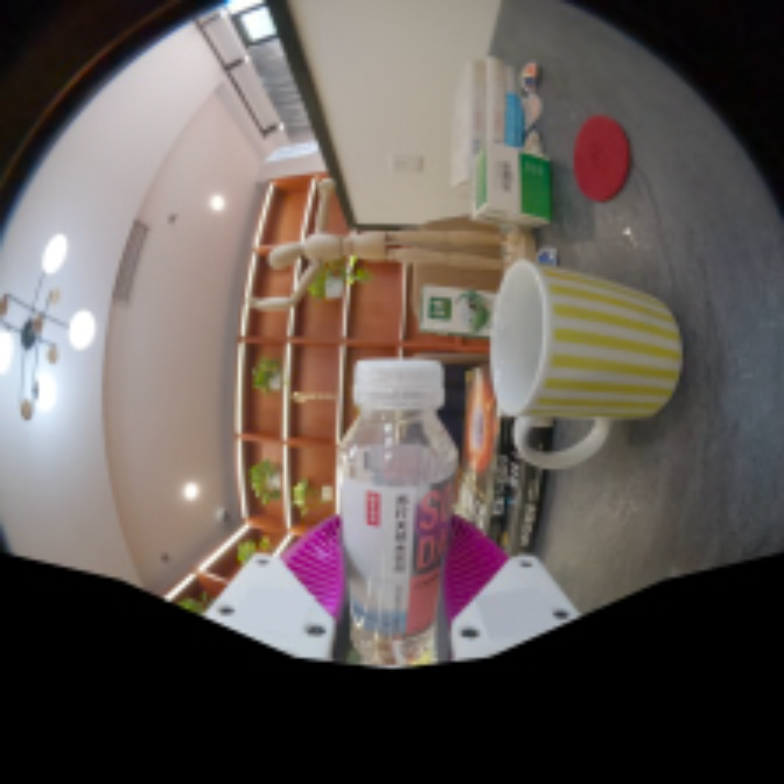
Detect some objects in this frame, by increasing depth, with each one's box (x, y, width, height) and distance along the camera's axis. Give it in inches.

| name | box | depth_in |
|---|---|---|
| yellow striped mug | [490, 259, 192, 210] | 4.1 |
| green and white box | [472, 144, 81, 84] | 9.6 |
| green and white box | [420, 287, 74, 53] | 13.2 |
| green potted plant | [178, 592, 32, 24] | 45.4 |
| green potted plant | [238, 536, 35, 28] | 77.8 |
| green potted plant | [308, 256, 63, 45] | 88.3 |
| green potted plant | [252, 357, 32, 35] | 90.5 |
| green potted plant | [248, 458, 32, 46] | 91.5 |
| orange shelving unit | [182, 172, 308, 423] | 96.4 |

